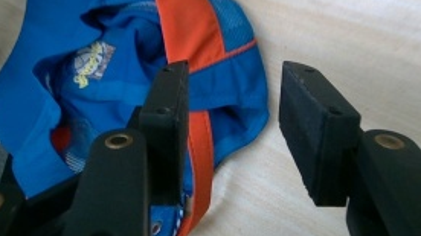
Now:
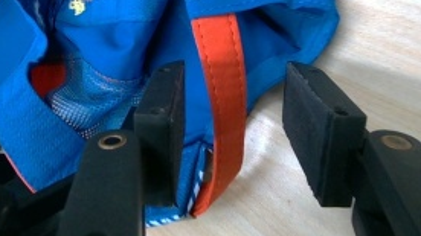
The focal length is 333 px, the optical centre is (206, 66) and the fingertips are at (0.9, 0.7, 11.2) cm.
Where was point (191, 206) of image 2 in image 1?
[175, 234]
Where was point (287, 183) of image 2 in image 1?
[238, 216]
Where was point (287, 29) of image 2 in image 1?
[239, 116]
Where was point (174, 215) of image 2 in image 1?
out of view
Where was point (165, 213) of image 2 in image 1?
out of view
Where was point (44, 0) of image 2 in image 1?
[53, 73]
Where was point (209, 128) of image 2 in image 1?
[188, 181]
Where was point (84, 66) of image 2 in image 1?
[91, 130]
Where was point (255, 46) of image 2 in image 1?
[219, 129]
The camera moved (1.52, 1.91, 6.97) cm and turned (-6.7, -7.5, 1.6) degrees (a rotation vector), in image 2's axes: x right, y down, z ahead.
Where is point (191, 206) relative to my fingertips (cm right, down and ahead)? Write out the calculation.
Same point in image 1: (175, 234)
Lens distortion: small
Corrected for the turn = (175, 234) rotated by (6.7, 7.5, -1.6) degrees = (223, 187)
Parallax in x = 223 - 191 = 32 px
Pixels from centre = 223 - 206 = 17 px
Depth = (focal length * move right - pixels from centre * move ahead) / parallax = (333 * 1.52 - 17 * 6.97) / 32 = (506.16 - 118.49) / 32 = 387.67 / 32 = 12.1 cm
Right of the camera = (x - centre x) * depth / focal length = (191 - 206) * 12.1 / 333 = -0.5 cm
Down from the camera = (y - centre y) * depth / focal length = (206 - 66) * 12.1 / 333 = 5.1 cm
From the fingertips = (right, down, depth) - fingertips = (-0.5, 5.1, 12.1) - (0.9, 0.7, 11.2) = (-1.4, 4.4, 0.9) cm
Between the fingers? no
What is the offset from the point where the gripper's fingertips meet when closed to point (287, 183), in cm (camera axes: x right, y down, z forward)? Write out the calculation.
Same point in image 1: (238, 216)
Lens distortion: small, but the parallax is too slight for a reliable depth
Estimated depth ≈ 12.2 cm
Right of the camera = (x - centre x) * depth / focal length = (287 - 206) * 12.2 / 333 = 3.0 cm
Down from the camera = (y - centre y) * depth / focal length = (183 - 66) * 12.2 / 333 = 4.3 cm
From the fingertips = (right, down, depth) - fingertips = (3.0, 4.3, 12.2) - (0.9, 0.7, 11.2) = (2.1, 3.6, 1.0) cm
Between the fingers? no
